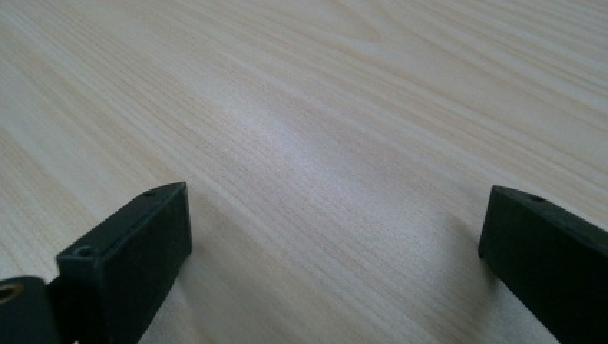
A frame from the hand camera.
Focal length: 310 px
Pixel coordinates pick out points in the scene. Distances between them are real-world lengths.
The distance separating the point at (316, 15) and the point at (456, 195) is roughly 10.6 cm.
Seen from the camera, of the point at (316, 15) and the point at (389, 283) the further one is the point at (316, 15).
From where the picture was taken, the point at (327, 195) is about 10.7 cm away.
